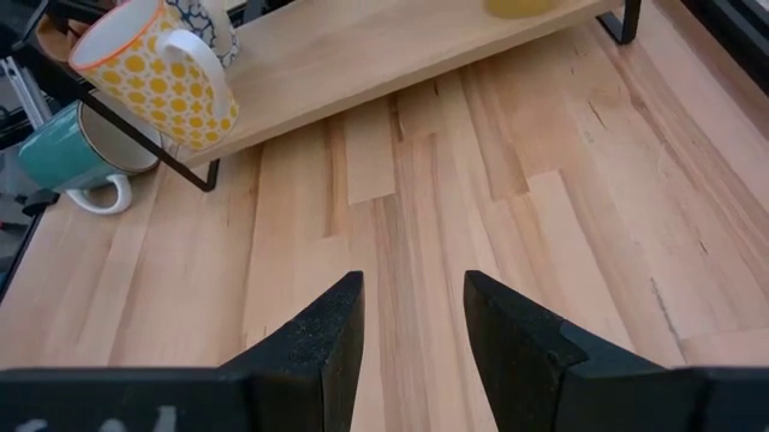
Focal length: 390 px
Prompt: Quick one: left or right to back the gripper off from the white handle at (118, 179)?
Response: right

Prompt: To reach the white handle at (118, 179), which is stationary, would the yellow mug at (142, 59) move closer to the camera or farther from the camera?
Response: farther

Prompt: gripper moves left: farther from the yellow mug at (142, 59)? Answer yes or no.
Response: no

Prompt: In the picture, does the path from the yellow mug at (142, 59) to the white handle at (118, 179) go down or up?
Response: down

